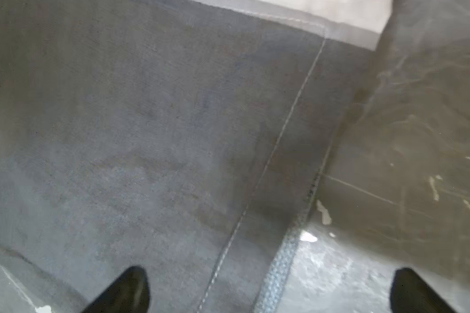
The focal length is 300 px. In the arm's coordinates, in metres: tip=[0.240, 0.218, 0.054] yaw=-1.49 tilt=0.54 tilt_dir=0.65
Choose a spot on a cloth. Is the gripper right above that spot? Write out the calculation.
Cloth: at (118, 105)
Going straight down, the gripper lands at: (293, 231)
Gap right in the picture: about -0.082 m
Gap up in the picture: about 0.053 m
Picture right, in the arm's axes = (cos(yaw), sin(yaw)) = (cos(-1.49), sin(-1.49)) = (0.081, -0.997)
Picture up, in the arm's axes = (-sin(yaw), cos(yaw)) = (0.997, 0.081)
Move = gap right * picture right + gap up * picture up = -0.082 * (0.081, -0.997) + 0.053 * (0.997, 0.081) = (0.046, 0.086) m
Goal = tip + move = (0.240, 0.218) + (0.046, 0.086) = (0.286, 0.304) m
Length of the move = sqrt(0.046^2 + 0.086^2) = 0.098 m
Lined up (within 0.02 m)? 0.098 >= 0.02, so no
